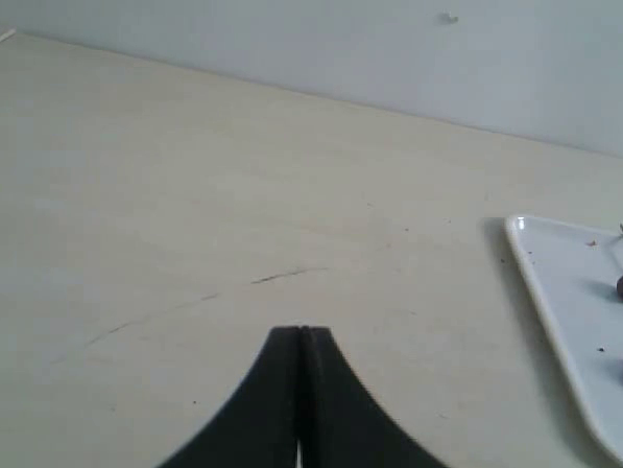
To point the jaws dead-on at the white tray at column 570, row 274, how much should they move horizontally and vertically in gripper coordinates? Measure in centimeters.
It's 24.7 cm right and 13.4 cm down.
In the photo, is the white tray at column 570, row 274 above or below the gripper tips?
In the photo, the white tray at column 570, row 274 is above the gripper tips.
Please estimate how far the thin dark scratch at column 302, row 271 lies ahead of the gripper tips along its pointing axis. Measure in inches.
Estimated 10.9 in.
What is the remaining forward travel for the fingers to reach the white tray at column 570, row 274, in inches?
Roughly 13.0 in ahead of the tips.
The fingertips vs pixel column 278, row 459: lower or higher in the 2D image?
The fingertips are higher in the 2D image.
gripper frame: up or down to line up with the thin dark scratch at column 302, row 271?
Go down.
